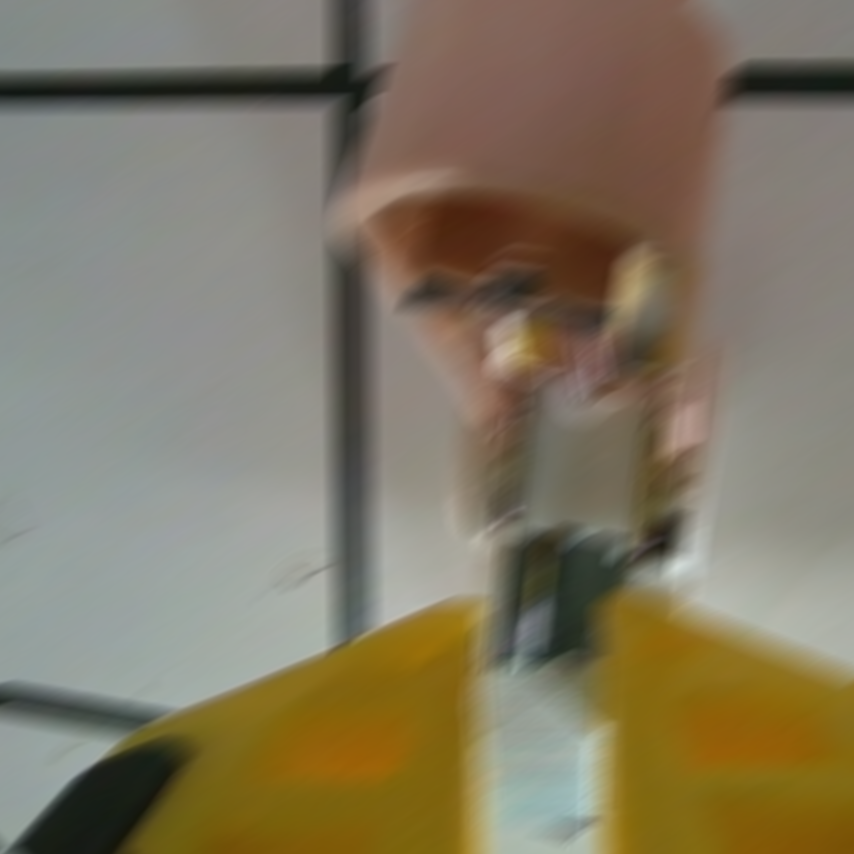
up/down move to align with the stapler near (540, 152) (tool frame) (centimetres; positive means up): +5.9
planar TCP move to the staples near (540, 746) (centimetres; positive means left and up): [+0.0, -1.0]
